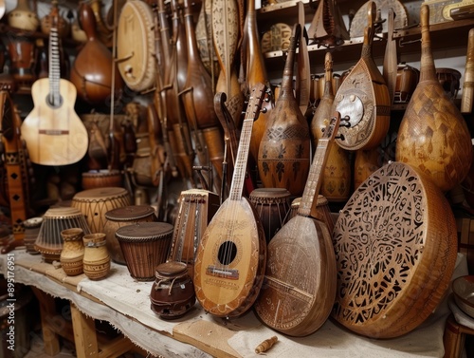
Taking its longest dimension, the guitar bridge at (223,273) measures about 0.12 m.
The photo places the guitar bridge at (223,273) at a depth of 1.50 m.
